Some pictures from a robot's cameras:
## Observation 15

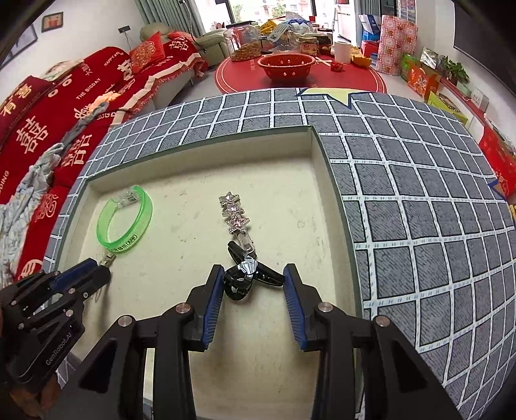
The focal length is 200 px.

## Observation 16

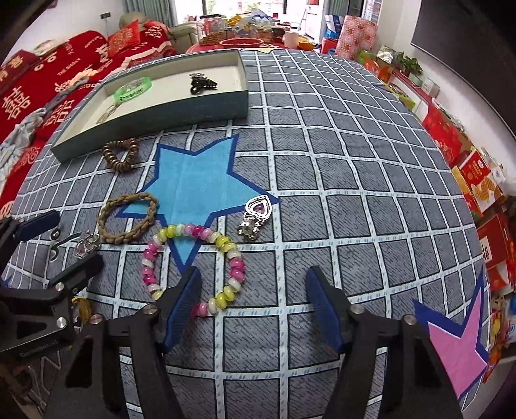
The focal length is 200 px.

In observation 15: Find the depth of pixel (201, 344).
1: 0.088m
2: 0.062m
2
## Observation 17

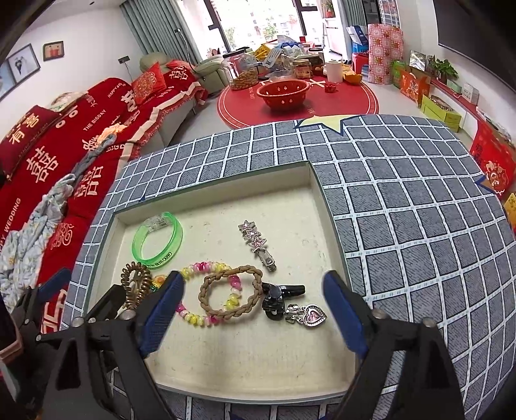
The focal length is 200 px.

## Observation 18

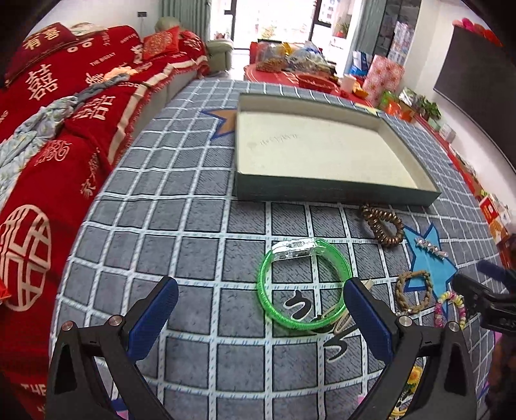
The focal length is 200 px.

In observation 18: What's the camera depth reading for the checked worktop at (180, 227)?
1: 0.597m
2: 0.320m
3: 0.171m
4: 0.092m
3
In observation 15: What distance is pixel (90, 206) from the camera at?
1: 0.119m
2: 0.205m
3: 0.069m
2
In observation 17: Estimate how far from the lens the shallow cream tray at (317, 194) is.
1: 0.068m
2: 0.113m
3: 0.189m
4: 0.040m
3
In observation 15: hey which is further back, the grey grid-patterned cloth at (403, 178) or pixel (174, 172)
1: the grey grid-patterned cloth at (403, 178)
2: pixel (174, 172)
2
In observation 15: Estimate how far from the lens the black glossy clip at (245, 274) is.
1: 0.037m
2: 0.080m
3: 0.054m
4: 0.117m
4
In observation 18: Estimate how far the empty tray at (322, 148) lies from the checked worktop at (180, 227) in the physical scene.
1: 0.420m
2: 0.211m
2
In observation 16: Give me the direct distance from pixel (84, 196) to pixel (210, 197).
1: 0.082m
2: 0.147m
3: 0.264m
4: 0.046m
2
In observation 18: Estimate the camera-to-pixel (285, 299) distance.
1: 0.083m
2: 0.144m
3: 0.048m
2
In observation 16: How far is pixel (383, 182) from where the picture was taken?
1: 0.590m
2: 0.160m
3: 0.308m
2
